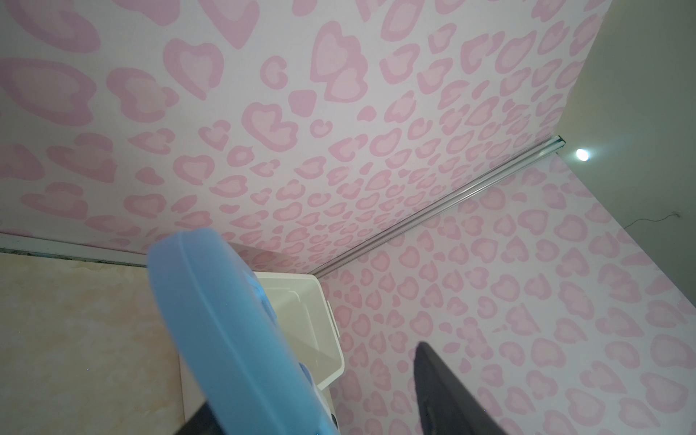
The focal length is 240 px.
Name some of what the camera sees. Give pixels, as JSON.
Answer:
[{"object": "translucent blue lid", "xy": [226, 339]}]

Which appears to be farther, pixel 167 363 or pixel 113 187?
pixel 167 363

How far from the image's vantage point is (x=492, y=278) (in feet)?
2.383

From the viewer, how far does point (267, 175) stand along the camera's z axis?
458 millimetres

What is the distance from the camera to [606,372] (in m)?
0.581

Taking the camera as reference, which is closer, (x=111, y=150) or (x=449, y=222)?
(x=111, y=150)

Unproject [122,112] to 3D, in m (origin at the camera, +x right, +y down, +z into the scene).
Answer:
(-0.256, -0.116, 0.288)

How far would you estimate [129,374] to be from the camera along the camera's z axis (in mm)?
386

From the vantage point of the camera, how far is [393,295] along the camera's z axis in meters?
0.841

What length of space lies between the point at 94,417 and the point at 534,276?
962 mm

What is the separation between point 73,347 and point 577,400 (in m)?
1.023

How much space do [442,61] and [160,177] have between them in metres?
0.484

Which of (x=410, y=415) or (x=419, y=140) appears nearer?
(x=419, y=140)

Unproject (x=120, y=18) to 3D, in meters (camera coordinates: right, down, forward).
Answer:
(-0.203, -0.173, 0.226)

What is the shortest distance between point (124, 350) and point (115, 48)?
411 mm

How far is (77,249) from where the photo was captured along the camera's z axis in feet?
1.357

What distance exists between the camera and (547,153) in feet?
2.389

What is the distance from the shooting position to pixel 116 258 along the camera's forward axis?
45.6 centimetres
